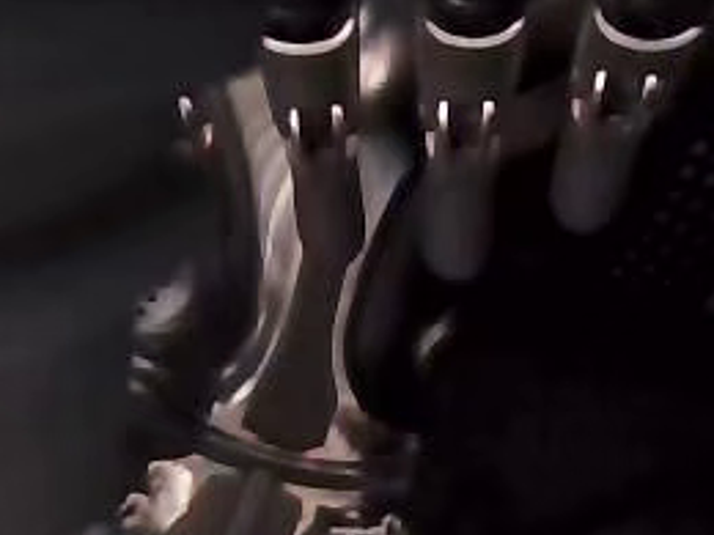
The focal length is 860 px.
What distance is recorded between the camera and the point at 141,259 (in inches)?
2.39

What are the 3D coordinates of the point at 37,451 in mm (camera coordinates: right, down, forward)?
(-23, 13, 61)

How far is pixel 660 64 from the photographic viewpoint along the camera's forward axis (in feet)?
0.45

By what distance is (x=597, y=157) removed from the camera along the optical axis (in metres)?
0.16

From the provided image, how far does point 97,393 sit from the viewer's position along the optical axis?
6.3cm

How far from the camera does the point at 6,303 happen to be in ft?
0.18

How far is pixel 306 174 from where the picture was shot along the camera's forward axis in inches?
7.12

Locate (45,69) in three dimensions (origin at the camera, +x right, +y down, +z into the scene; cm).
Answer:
(-1.7, -1.1, 5.2)

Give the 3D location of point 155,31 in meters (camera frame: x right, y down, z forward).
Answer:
(-0.012, -0.014, 0.057)

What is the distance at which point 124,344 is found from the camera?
0.06m

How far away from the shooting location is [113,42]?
0.179 ft

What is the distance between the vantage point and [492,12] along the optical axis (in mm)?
136
